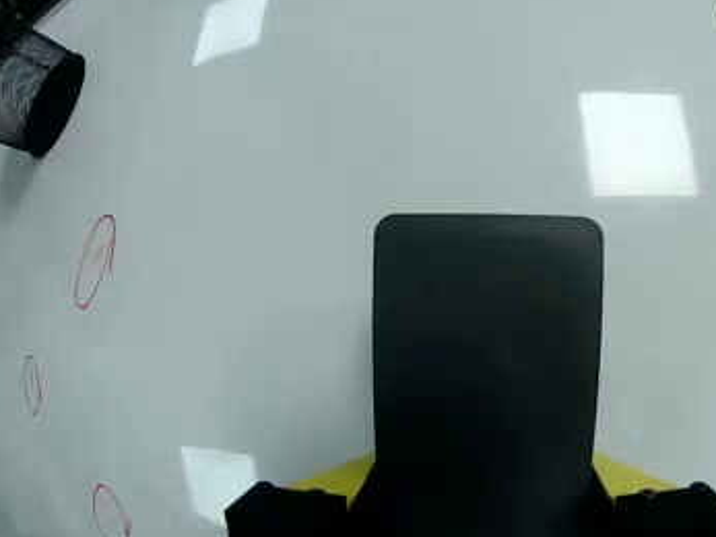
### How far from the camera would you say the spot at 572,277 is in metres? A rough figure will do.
0.08 m

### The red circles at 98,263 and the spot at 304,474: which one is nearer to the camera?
the spot at 304,474

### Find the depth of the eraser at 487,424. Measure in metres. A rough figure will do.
0.08 m

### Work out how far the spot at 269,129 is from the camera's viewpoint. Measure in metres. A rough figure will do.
0.19 m

